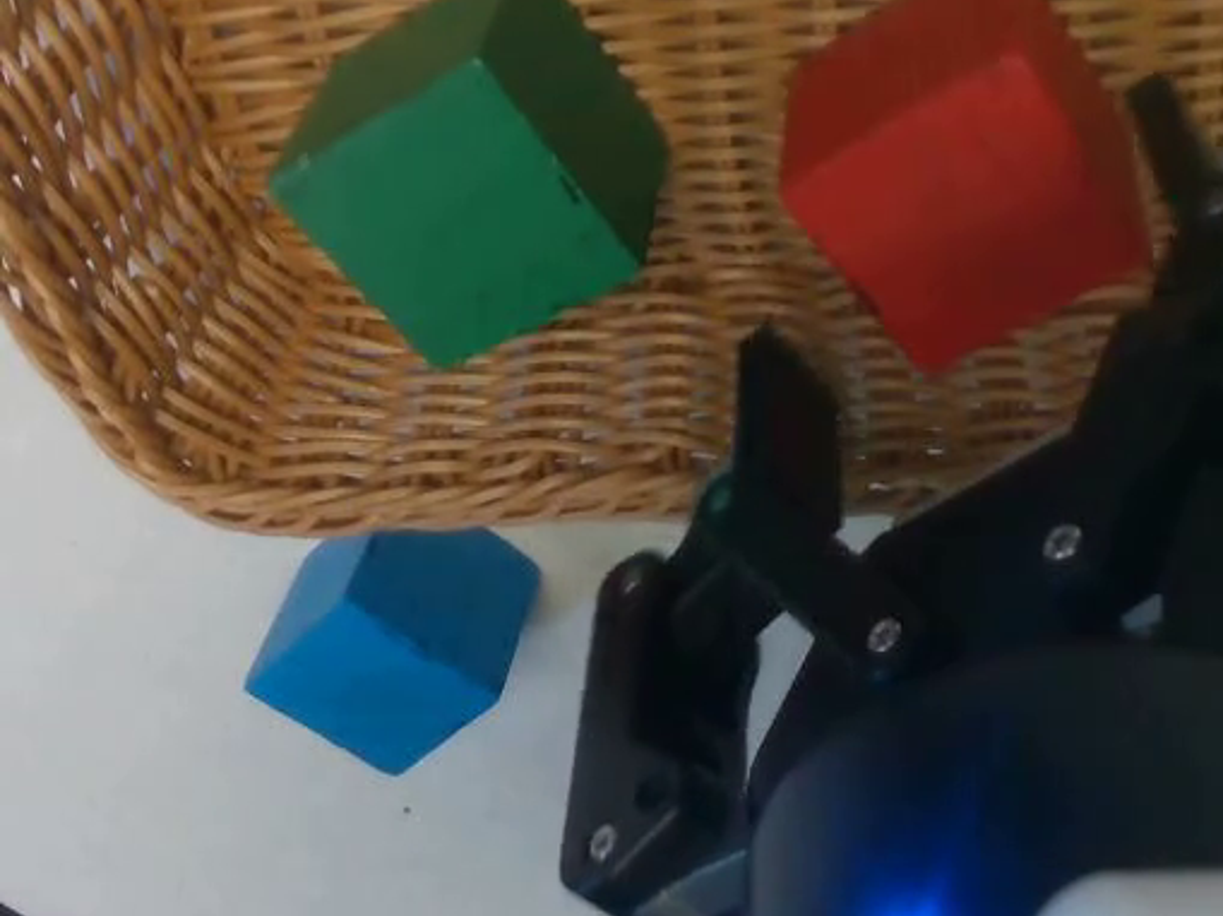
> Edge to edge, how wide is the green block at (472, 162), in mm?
roughly 68 mm
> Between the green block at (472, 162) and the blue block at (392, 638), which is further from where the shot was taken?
My answer is the blue block.
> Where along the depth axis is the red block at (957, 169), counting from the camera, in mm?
Roughly 250 mm from the viewpoint.
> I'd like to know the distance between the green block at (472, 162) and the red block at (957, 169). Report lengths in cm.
My estimate is 8.5 cm.
